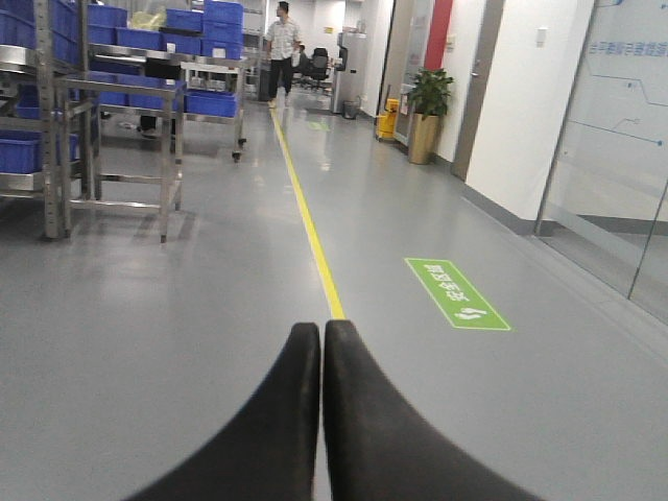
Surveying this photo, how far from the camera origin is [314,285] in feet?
7.767

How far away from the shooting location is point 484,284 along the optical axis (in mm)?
2637

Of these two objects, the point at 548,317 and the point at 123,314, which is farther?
the point at 548,317

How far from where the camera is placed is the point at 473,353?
1.975 m

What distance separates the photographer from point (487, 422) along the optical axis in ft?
5.247

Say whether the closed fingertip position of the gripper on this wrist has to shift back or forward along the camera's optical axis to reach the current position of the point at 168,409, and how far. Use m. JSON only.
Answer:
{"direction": "forward", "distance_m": 1.348}

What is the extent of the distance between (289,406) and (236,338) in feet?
6.060

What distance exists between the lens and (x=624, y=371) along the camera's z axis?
6.590ft

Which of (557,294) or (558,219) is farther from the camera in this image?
(558,219)

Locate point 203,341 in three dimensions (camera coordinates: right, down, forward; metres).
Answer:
(-0.426, 0.397, 1.814)

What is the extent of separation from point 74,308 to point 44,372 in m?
0.408

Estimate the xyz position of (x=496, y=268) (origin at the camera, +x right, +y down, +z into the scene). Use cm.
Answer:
(95.3, 22.2, 287.4)

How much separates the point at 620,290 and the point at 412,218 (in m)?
1.322

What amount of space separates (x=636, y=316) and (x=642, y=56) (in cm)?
138.7

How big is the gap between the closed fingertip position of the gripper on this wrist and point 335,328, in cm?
1.2

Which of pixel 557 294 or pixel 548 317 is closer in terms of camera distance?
pixel 548 317

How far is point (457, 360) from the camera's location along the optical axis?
6.267 ft

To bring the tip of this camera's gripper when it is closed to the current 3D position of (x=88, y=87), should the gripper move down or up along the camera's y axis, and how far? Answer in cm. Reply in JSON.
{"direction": "up", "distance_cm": 67.7}

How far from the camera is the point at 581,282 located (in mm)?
2841

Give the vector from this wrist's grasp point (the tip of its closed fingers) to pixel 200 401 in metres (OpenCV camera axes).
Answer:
(-0.362, 0.475, 1.394)

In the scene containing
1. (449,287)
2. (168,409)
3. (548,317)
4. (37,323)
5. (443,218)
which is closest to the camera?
(168,409)

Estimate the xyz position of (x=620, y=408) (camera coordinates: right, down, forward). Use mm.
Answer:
(999, 608, 1761)

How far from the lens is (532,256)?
3.148 meters

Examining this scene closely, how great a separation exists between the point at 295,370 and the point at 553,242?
3.611m

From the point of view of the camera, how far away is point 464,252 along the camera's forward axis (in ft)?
10.108

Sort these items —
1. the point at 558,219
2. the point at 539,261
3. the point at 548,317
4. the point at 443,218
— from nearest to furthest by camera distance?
the point at 548,317 < the point at 539,261 < the point at 558,219 < the point at 443,218

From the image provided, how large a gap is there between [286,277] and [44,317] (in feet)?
3.286
